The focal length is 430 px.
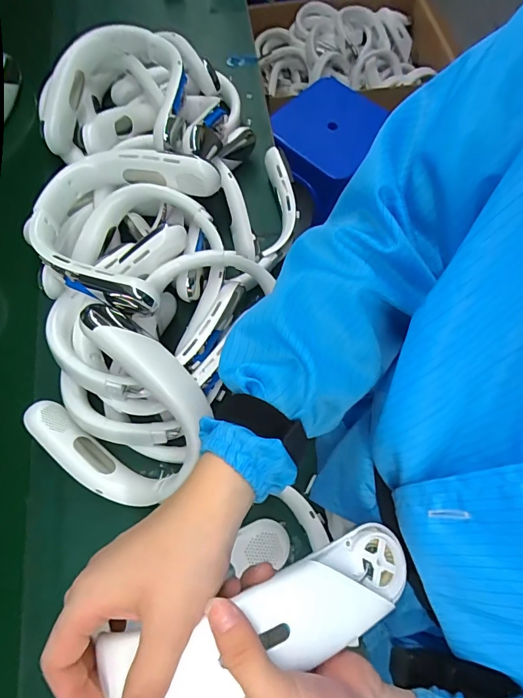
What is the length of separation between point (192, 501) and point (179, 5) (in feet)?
3.307

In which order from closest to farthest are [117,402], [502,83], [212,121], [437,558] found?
[502,83]
[437,558]
[117,402]
[212,121]

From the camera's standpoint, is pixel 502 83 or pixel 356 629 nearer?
pixel 502 83

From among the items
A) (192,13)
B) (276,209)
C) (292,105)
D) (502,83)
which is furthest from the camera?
(292,105)

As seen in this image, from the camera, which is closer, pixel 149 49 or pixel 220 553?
pixel 220 553

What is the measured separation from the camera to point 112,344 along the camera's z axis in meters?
0.417

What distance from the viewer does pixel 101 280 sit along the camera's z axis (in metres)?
0.440

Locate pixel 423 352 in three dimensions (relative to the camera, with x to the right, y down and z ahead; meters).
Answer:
(0.088, 0.002, 0.232)

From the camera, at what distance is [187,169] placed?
528 mm

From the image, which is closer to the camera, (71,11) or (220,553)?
(220,553)

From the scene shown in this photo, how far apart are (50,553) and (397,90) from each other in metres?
1.672

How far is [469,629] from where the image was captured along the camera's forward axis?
0.758 feet

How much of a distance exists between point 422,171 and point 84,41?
2.068 feet

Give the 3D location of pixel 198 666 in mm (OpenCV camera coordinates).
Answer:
(-34, 172, 231)

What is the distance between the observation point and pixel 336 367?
26.8cm

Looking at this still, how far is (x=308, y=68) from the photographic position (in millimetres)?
1599

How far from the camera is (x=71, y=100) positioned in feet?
2.089

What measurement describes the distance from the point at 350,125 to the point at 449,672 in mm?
1249

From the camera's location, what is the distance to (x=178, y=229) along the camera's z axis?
20.08 inches

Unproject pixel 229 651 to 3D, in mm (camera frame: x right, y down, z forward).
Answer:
(-16, 148, 210)

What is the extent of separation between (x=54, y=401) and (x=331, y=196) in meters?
0.976

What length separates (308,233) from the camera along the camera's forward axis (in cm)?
31.7

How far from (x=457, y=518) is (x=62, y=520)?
468 millimetres
